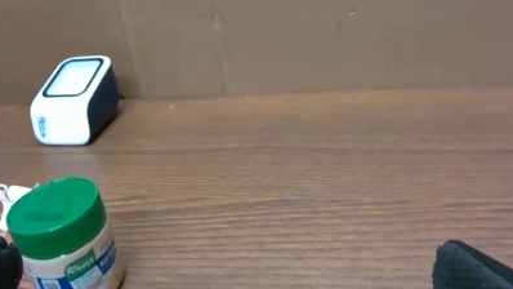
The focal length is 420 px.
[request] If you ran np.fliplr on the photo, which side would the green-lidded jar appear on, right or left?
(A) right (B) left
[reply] A
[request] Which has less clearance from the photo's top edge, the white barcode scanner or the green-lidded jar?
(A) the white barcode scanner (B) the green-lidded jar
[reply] A
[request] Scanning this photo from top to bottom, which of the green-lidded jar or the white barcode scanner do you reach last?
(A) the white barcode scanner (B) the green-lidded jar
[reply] B
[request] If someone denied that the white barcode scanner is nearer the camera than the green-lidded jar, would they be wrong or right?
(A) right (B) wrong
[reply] A
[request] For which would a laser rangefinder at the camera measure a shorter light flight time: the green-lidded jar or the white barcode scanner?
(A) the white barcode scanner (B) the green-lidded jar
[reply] B
